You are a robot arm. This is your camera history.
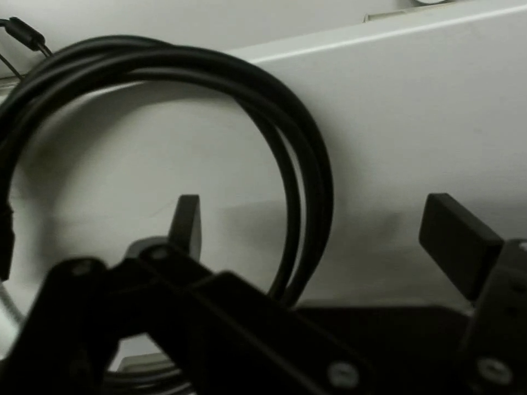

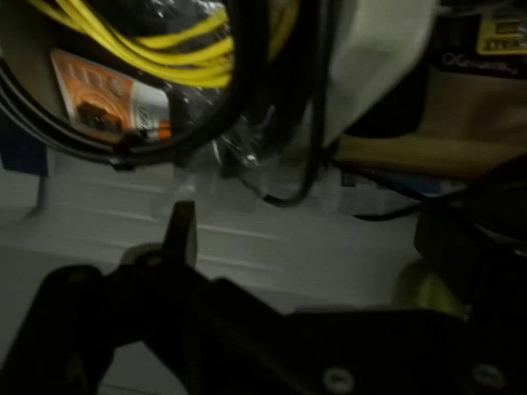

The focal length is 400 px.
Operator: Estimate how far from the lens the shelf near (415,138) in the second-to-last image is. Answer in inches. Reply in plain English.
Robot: From where the picture was taken, the shelf near (415,138) in the second-to-last image is about 7.1 inches away.
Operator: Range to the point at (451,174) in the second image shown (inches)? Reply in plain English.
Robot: The range from the camera to the point at (451,174) in the second image shown is 13.9 inches.
